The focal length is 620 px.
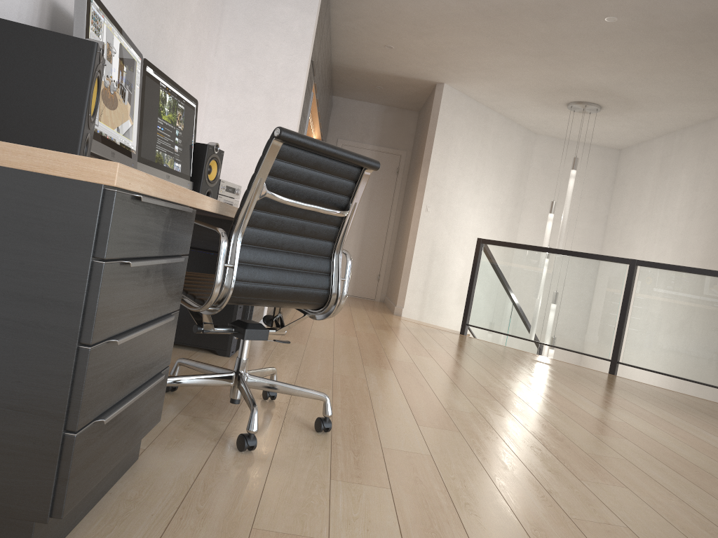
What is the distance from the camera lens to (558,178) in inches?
344

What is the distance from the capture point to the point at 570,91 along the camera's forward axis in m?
6.54

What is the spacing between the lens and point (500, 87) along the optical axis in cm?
685

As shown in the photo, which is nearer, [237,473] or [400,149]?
[237,473]

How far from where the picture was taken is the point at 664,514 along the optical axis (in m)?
2.02

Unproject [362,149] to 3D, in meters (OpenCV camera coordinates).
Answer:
(0.05, -1.66, 8.63)

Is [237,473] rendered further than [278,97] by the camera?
No

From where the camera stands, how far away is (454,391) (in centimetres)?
339

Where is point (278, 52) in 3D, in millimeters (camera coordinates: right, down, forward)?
(-525, -1401, 4028)

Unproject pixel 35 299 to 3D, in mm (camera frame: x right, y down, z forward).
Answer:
(-556, 52, 1069)

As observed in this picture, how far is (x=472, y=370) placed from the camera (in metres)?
4.23

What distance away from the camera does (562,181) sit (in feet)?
28.7

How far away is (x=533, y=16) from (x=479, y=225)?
347cm

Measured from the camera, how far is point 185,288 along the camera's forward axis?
6.79 ft

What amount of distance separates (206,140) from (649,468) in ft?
10.2

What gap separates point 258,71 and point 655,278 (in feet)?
11.8

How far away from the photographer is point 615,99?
6547 millimetres

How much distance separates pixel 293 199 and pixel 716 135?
6.08 m

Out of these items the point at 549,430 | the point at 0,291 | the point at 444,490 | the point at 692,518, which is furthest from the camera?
the point at 549,430

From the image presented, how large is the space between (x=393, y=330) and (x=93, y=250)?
4711 millimetres

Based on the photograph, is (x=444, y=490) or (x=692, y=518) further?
(x=692, y=518)

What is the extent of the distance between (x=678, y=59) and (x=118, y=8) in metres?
4.60

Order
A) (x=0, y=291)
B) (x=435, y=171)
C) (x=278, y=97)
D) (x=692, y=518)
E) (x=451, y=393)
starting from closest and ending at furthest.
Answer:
(x=0, y=291) → (x=692, y=518) → (x=451, y=393) → (x=278, y=97) → (x=435, y=171)
